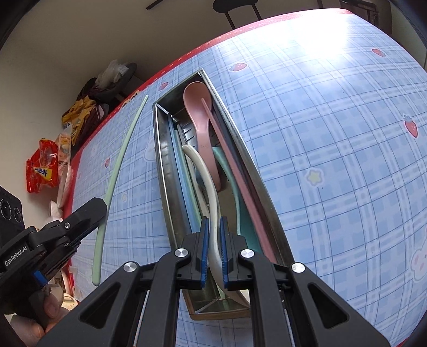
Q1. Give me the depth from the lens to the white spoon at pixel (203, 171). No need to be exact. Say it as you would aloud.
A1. Fourteen centimetres.

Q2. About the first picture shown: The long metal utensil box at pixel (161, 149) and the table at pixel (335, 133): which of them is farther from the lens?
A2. The long metal utensil box.

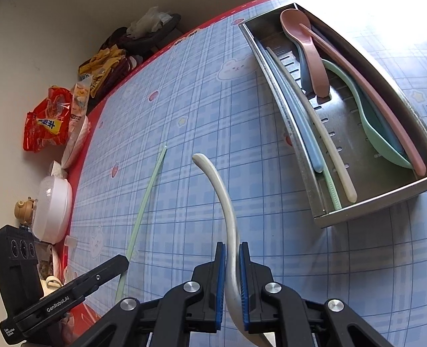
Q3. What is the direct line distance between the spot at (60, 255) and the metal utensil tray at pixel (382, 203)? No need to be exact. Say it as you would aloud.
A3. Seventy-two centimetres.

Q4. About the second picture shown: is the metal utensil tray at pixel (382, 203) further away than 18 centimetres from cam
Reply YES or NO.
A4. NO.

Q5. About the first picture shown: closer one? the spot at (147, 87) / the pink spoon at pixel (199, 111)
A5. The pink spoon at pixel (199, 111).

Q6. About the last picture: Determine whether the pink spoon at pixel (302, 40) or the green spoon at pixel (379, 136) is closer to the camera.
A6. The green spoon.

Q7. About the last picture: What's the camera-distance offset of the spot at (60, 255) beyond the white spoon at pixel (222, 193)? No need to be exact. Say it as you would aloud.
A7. Thirty-two centimetres.

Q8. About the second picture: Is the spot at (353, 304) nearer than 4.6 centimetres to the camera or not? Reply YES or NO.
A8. NO.

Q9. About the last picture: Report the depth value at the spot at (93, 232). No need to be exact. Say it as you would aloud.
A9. Thirty-four centimetres.

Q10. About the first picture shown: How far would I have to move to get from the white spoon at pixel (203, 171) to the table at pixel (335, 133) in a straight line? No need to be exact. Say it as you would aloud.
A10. Fourteen centimetres.

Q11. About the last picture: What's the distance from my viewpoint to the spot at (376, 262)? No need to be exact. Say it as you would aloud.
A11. Ten centimetres.

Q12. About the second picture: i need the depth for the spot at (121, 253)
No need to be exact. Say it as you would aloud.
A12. Twenty-six centimetres.

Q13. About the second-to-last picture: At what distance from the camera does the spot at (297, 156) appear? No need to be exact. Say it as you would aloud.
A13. Fifteen centimetres.

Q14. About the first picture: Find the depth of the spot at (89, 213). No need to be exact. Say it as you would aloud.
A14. Ten centimetres.

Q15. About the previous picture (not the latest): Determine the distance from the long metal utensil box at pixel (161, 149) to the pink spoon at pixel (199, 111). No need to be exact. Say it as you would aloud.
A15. Seven centimetres.

